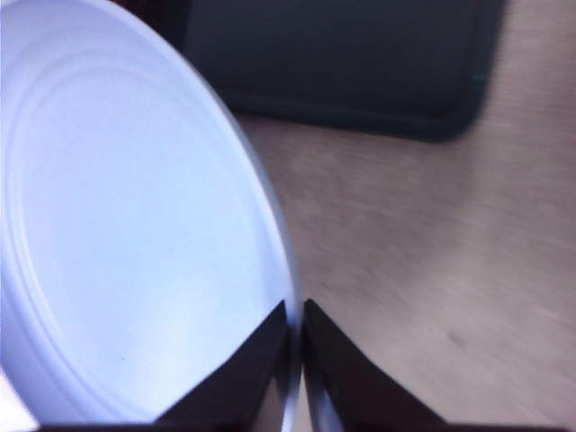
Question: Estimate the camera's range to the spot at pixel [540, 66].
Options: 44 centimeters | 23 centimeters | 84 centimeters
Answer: 23 centimeters

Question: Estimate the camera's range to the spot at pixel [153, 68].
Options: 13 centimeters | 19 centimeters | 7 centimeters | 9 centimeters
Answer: 13 centimeters

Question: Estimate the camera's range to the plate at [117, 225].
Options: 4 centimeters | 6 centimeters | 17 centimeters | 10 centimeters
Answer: 17 centimeters

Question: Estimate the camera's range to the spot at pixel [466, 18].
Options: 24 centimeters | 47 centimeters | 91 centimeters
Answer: 24 centimeters

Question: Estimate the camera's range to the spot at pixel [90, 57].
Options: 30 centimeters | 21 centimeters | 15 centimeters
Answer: 15 centimeters

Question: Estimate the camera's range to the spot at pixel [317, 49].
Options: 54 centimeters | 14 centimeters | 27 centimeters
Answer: 27 centimeters

